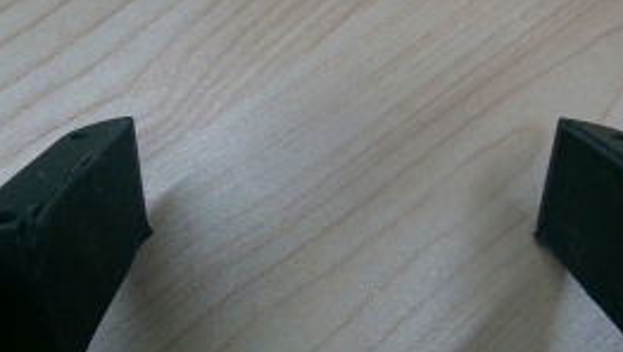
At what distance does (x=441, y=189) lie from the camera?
0.11m

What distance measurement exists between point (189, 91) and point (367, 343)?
0.215ft

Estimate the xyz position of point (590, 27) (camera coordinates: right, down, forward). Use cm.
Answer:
(6.8, -3.6, 12.4)

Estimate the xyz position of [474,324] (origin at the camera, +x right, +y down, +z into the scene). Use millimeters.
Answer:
(31, 28, 97)

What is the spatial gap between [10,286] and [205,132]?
0.06 meters

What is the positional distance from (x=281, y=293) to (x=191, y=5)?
0.237 feet

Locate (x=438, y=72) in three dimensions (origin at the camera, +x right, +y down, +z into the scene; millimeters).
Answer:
(29, -24, 118)

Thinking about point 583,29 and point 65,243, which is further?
point 583,29

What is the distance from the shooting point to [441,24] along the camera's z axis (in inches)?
4.86

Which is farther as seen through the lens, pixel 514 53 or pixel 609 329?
pixel 514 53

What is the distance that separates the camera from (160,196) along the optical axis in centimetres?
10.6

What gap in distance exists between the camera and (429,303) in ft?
0.32

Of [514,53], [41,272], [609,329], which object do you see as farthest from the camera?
[514,53]

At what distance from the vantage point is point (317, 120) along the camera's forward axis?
11.3 centimetres

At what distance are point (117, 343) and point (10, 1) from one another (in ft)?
0.28

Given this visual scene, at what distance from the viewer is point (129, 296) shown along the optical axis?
0.323 ft

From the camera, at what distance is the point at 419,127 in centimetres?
11.3

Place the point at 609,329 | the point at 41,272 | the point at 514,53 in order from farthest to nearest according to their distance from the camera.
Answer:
1. the point at 514,53
2. the point at 609,329
3. the point at 41,272

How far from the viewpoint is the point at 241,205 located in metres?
0.10

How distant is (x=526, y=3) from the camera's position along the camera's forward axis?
127 mm
